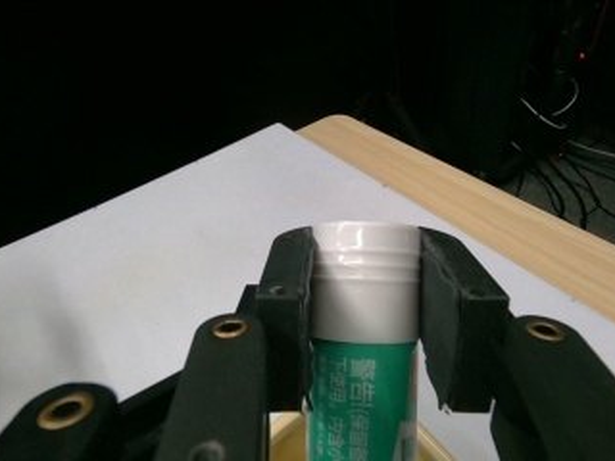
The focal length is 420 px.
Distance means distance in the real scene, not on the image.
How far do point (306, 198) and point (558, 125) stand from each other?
4.405 feet

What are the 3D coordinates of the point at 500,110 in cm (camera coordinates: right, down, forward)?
(61.0, -37.9, 129.5)

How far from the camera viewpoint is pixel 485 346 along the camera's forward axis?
0.215 ft

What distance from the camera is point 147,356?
1.035ft

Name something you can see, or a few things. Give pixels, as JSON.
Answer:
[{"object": "glue stick", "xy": [366, 327]}]

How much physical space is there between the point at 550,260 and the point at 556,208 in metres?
1.211

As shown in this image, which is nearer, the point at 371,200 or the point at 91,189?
the point at 371,200

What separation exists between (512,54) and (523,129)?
1.043 feet

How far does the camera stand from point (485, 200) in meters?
0.425

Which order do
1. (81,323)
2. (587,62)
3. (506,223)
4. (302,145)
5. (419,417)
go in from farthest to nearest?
(587,62)
(302,145)
(506,223)
(81,323)
(419,417)

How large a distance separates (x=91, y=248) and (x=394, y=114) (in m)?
1.286

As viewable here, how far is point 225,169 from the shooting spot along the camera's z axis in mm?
498

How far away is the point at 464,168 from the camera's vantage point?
4.922 feet

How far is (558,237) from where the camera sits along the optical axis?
0.372m

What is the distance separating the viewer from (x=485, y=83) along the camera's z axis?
129.0cm

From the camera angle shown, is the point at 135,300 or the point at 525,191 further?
the point at 525,191

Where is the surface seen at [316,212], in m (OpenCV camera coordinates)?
(0.009, -0.018, 0.415)

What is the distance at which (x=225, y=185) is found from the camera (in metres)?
0.473
